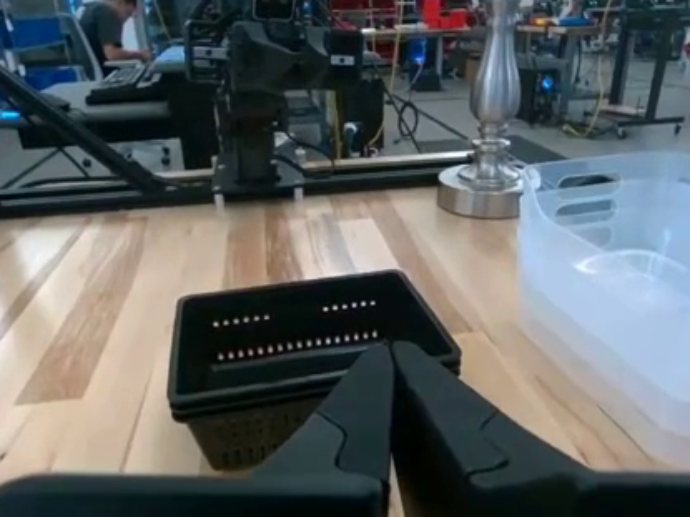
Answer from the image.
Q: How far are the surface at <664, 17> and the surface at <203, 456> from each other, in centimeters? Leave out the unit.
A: 483.0
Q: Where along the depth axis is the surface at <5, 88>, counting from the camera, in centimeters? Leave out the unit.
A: 62.0
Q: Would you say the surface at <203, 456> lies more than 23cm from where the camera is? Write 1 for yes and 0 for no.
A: 1
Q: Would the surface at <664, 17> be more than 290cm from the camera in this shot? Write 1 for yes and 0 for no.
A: 1
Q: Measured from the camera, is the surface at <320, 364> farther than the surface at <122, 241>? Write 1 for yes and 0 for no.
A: 0
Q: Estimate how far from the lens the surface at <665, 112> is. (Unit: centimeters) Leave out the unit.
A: 428.4
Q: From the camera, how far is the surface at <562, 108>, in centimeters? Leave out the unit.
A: 443.4
